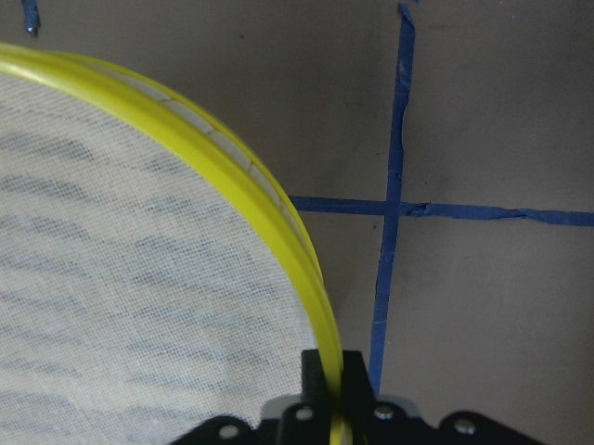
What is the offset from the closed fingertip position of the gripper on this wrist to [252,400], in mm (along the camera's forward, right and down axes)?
(13, -30, 14)

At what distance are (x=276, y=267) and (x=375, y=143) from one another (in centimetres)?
16.2

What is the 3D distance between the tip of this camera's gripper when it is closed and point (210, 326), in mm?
50

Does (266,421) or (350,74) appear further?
(350,74)

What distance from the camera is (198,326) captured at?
16.7 centimetres

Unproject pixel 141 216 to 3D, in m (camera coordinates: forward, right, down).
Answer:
(0.153, -0.056, -0.002)

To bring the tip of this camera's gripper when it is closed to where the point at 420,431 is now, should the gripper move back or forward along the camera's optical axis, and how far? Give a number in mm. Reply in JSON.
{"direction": "back", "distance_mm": 53}

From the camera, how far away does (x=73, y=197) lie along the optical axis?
15.1cm

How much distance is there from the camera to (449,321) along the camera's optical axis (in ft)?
1.025

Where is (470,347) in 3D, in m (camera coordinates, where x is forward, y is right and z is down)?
(0.317, 0.126, 0.092)

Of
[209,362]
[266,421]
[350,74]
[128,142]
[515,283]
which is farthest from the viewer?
[515,283]

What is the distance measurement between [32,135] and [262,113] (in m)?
0.161

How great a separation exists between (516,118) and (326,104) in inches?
4.97

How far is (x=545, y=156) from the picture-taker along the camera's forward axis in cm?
29.0

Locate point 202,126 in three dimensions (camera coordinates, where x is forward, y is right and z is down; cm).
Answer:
(12.8, -2.9, -2.9)

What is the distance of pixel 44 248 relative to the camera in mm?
158

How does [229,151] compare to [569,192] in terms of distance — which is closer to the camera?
[229,151]

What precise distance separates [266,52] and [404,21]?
0.293ft

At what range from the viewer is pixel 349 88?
281 millimetres

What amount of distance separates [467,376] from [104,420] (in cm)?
25.4

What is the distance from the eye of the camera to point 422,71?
10.99 inches

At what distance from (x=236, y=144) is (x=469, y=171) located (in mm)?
201

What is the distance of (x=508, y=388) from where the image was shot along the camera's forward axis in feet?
1.062

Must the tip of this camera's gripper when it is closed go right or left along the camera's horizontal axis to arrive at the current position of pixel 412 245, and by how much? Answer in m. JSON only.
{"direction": "right", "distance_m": 0.067}

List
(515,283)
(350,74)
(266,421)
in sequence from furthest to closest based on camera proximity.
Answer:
1. (515,283)
2. (350,74)
3. (266,421)

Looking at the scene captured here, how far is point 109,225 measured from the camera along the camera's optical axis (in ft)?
0.508

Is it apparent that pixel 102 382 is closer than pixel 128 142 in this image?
No
